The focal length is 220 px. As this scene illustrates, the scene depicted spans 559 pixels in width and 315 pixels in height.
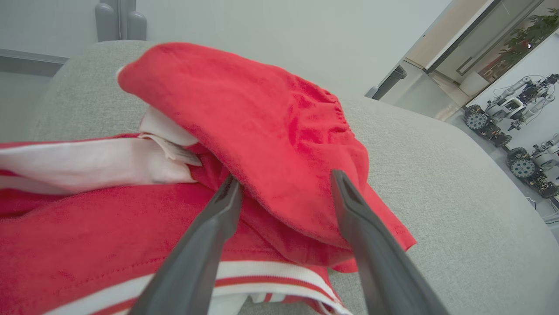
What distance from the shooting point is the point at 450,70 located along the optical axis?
356.4cm

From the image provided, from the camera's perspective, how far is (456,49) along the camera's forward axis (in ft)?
10.605

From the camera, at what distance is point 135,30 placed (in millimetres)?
525

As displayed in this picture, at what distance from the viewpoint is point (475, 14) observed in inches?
111.86

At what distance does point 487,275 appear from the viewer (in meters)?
0.265

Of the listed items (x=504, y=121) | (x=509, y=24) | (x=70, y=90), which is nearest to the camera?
(x=70, y=90)

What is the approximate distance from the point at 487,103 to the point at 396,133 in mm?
3310

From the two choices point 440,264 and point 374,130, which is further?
point 374,130

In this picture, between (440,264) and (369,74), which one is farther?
(369,74)

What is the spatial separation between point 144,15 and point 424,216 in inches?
28.34

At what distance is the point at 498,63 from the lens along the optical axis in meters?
3.311

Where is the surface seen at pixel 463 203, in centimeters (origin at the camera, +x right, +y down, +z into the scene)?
(31.4, 7.7, 35.0)

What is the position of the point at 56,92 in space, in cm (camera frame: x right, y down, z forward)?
(-21.7, -6.4, 19.9)

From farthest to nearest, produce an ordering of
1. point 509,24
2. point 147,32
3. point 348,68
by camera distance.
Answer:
point 509,24
point 348,68
point 147,32

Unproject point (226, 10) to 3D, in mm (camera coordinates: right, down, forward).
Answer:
(-138, -396, 566)

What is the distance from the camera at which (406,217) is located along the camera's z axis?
25.5 centimetres

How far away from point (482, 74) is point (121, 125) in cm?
522.6

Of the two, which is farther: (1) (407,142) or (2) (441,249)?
(1) (407,142)

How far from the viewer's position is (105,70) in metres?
0.220

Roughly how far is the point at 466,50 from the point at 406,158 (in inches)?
174.42

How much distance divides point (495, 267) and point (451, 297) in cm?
14.5

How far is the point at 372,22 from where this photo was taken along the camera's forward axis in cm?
72.4

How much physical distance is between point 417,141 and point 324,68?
0.517 metres
